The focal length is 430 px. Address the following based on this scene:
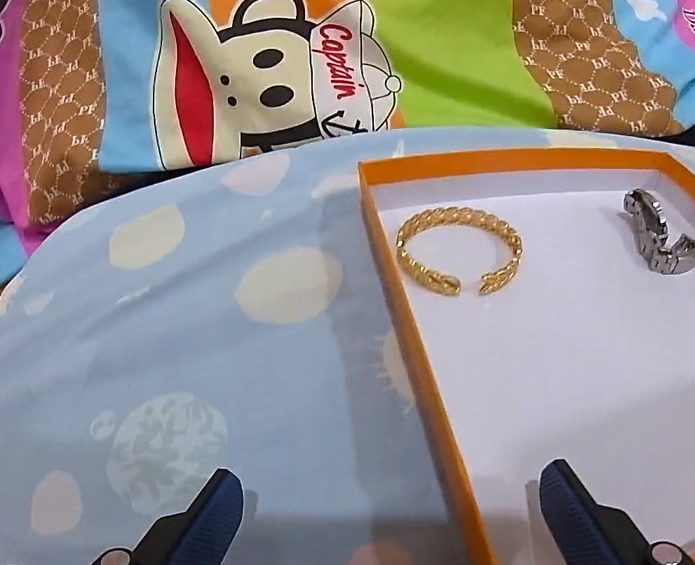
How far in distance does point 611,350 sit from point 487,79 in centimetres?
29.1

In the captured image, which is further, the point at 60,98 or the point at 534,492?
the point at 60,98

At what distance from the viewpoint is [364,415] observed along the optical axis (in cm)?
14.3

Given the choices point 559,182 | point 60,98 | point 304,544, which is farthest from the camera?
point 60,98

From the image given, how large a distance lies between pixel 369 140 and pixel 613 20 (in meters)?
0.34

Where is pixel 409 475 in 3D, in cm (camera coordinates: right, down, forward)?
(1.9, 6.1, 12.5)

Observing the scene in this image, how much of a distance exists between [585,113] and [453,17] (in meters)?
0.15

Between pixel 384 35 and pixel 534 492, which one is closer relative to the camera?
pixel 534 492

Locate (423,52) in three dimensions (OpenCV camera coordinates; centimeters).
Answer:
(6.2, -20.8, 34.4)

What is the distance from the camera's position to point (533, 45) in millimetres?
357

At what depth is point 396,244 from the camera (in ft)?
0.67

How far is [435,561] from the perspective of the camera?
0.339 feet

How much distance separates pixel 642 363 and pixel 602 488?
61mm

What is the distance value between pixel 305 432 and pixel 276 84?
11.13 inches

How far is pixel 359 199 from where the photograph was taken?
0.24 m

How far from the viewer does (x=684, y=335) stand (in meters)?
0.15

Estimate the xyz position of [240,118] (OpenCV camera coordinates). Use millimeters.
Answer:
(-89, -138, 335)

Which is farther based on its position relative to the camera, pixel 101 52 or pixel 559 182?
pixel 101 52

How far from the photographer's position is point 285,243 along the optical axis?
0.22m

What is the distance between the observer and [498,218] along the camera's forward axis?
0.21 metres

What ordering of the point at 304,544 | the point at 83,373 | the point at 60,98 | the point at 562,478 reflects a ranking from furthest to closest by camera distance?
the point at 60,98 → the point at 83,373 → the point at 304,544 → the point at 562,478

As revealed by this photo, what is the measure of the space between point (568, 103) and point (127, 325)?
387mm

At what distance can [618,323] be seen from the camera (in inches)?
6.28
